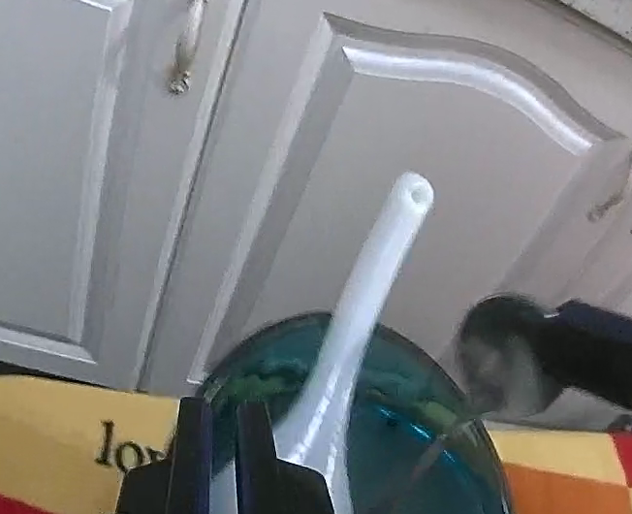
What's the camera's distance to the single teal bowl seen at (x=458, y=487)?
19.3cm

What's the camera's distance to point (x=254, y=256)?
63.2cm

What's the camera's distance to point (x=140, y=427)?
28.6cm

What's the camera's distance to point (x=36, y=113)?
49.3cm

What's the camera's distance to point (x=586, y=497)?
36.1cm

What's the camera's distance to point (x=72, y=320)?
69.5cm

